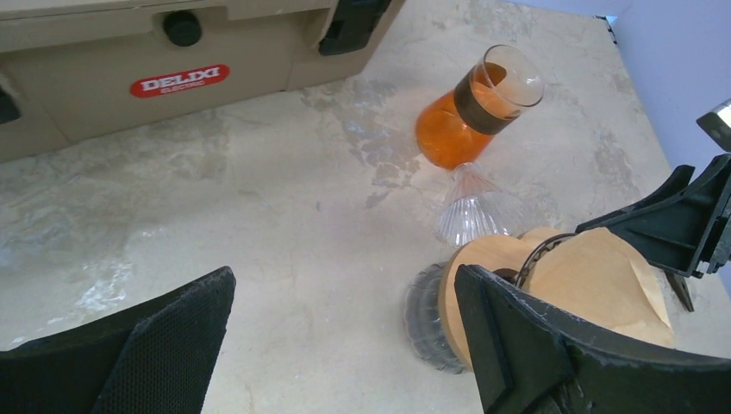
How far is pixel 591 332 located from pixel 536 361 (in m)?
0.014

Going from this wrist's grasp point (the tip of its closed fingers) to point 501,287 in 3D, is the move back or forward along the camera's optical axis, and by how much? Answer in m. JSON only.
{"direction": "back", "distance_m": 0.034}

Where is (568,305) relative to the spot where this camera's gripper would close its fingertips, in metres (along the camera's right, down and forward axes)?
(0.126, 0.033, 0.073)

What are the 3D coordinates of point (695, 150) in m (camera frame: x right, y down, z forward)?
(0.572, -0.105, 0.647)

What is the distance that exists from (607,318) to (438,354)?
0.551 ft

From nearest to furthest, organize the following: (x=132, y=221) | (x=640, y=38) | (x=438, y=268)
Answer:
(x=132, y=221) < (x=438, y=268) < (x=640, y=38)

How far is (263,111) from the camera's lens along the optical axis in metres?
0.392

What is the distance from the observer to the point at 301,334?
1.095ft

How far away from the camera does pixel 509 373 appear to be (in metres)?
0.098

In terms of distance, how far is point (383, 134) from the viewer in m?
0.438

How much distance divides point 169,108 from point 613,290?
37.8 cm

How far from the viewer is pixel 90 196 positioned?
30.8 cm

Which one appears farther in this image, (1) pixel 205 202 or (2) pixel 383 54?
(2) pixel 383 54

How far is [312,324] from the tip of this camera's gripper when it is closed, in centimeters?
21.3

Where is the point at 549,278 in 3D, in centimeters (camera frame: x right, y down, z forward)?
(10.5, 4.0, 21.6)

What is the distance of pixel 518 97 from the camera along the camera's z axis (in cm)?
37.1

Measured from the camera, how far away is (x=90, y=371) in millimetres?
67

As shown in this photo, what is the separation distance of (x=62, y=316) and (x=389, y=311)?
0.882 ft

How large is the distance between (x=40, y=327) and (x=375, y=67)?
0.415m

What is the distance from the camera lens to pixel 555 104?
22.68 inches

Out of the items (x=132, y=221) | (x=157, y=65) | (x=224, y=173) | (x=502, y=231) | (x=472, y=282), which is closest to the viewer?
(x=472, y=282)

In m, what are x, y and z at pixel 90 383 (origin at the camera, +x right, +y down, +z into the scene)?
(-0.052, 0.032, 0.068)

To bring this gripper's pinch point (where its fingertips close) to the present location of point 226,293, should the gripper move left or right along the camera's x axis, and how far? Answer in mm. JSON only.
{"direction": "left", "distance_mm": 46}

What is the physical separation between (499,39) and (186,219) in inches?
20.60

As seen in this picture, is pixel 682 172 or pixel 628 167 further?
pixel 628 167

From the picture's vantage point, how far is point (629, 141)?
2.022 ft

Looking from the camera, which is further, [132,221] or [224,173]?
[224,173]
